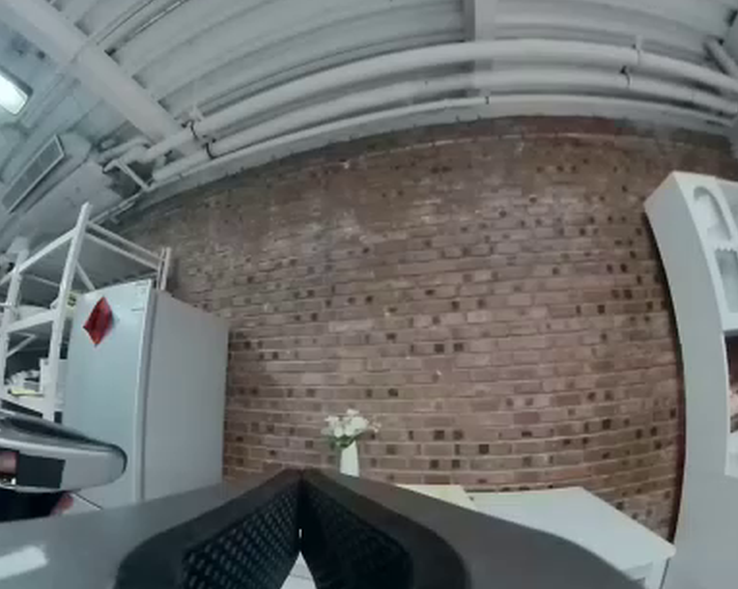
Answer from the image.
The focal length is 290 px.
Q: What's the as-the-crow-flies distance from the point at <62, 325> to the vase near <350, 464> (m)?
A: 1.40 m.
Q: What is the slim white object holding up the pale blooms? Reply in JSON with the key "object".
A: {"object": "vase"}
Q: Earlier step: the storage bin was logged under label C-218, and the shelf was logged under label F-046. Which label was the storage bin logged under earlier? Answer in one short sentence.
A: The storage bin was logged under label C-218.
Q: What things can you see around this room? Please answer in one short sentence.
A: There is a brick wall, ceiling pipes, a fridge-like cabinet, a white shelving rack, white flowers, white furniture and a black gripper.
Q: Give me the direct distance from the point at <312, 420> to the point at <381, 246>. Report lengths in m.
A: 0.86 m.
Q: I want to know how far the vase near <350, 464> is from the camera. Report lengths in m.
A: 1.05 m.
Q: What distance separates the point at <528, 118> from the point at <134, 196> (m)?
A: 2.58 m.
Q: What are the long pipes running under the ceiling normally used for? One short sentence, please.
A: Pipes like these normally carry water, gas or other services through a building.
